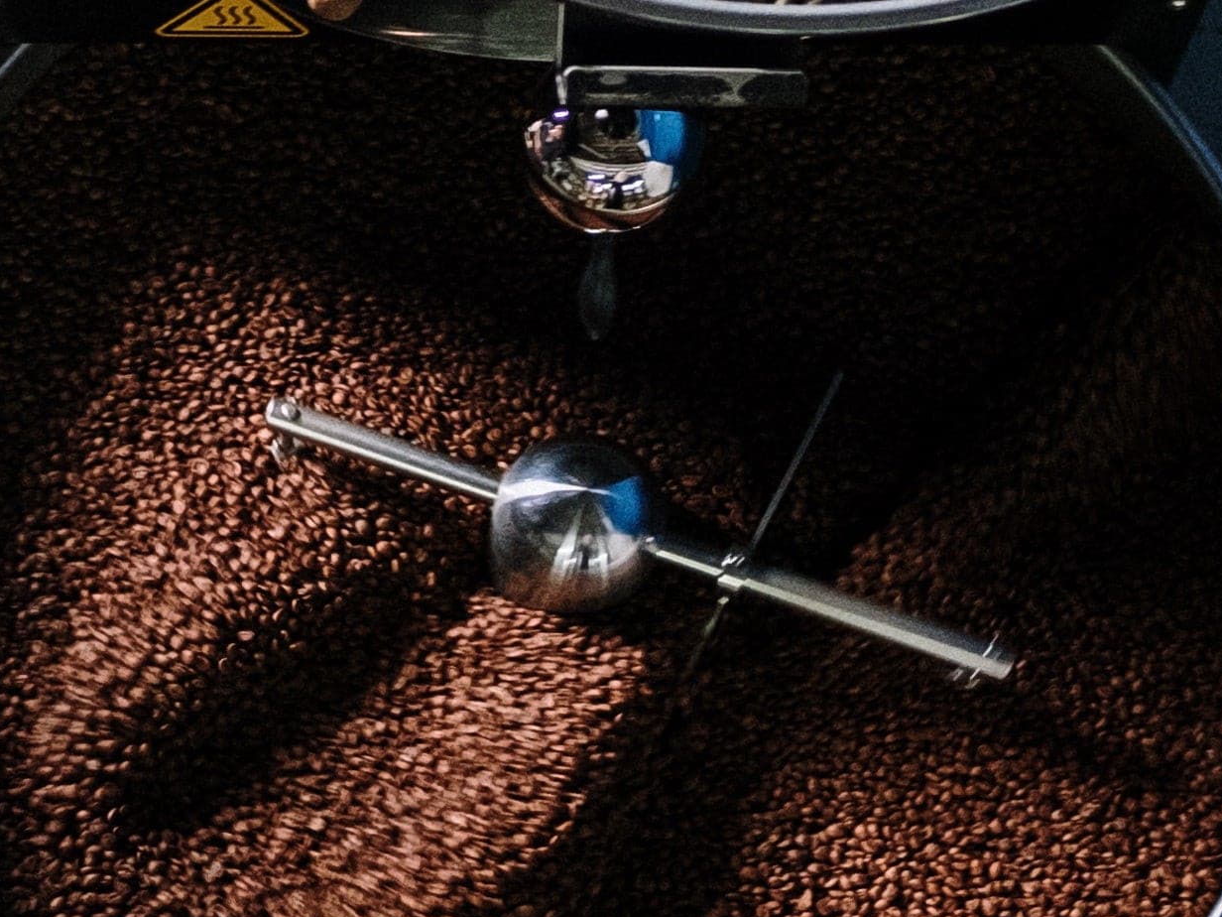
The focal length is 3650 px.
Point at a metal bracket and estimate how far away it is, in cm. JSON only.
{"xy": [676, 87], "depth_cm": 168.5}
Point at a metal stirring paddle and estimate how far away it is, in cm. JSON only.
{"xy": [620, 534], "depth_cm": 197.6}
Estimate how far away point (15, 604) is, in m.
1.991
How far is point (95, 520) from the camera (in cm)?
202.2
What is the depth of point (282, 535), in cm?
201.6
